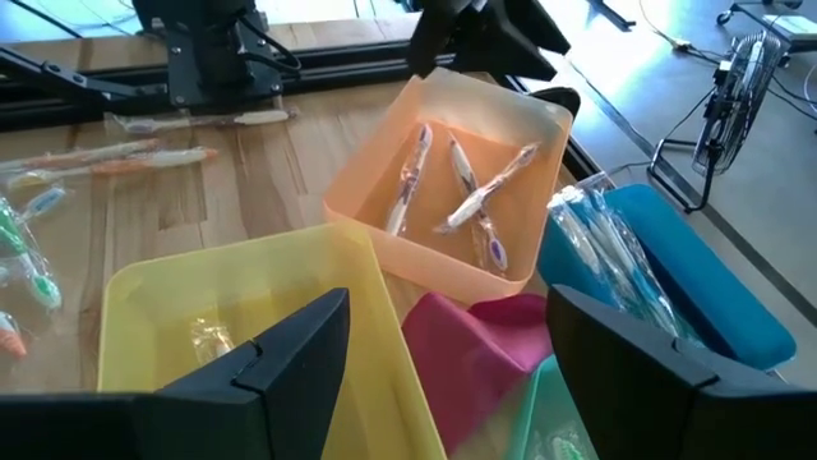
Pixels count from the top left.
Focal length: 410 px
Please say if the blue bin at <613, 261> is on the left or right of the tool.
Right
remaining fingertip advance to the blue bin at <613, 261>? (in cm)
22.6 cm
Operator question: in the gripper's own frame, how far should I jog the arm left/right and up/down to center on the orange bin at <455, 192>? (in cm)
Right 3.1 cm / down 6.6 cm
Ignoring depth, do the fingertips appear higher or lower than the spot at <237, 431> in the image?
Higher
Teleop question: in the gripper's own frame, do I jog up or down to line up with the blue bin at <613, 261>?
Down
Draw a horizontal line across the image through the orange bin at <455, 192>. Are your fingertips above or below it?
Below
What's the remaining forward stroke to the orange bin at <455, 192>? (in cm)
34.3 cm
